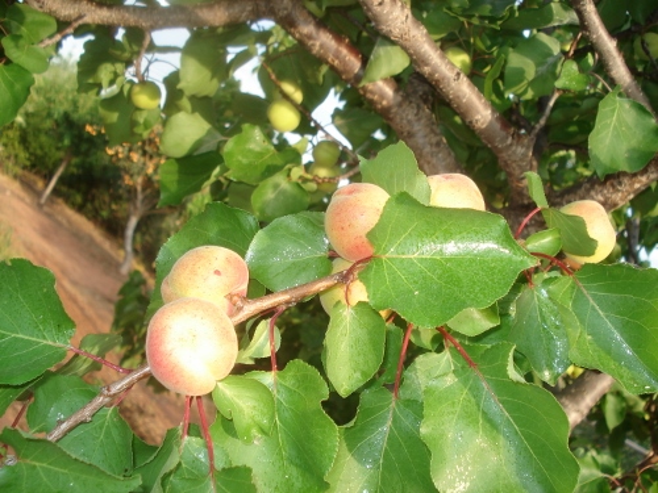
Operator: Is the thick branch at 583,395 or is the fruit stem at 402,360 the farther one from the camera?
Robot: thick branch
Operator: Can you estimate how far the ripening apricot at 191,346 is from point 609,53, in mm? Number only.
Robot: 340
Operator: From this vantage point, how far off is the green leaf at 440,260, in mm? Number only.
Robot: 380
Operator: In this image, which is closer: point 91,62 or the ripening apricot at 191,346?
Robot: ripening apricot at 191,346
